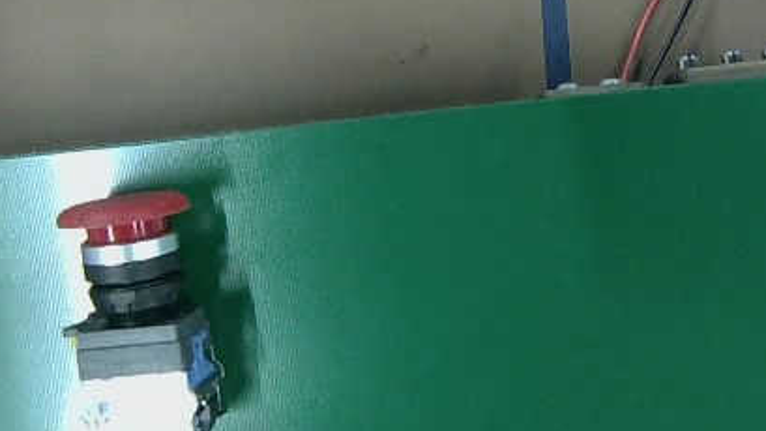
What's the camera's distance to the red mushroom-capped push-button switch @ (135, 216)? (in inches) The depth is 10.7 in.
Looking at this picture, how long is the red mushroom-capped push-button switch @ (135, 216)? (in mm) I'd guess 39 mm.
